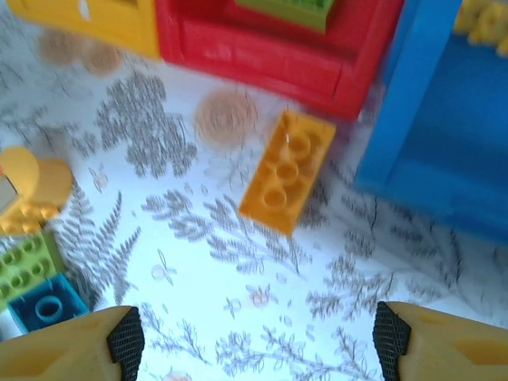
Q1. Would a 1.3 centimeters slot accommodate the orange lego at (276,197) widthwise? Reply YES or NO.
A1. NO

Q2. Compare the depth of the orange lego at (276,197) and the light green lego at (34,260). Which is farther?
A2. light green lego

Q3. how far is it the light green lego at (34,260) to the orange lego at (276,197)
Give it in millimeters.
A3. 161

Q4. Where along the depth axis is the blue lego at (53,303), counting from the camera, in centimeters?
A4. 21.0

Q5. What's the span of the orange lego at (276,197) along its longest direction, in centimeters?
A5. 6.3

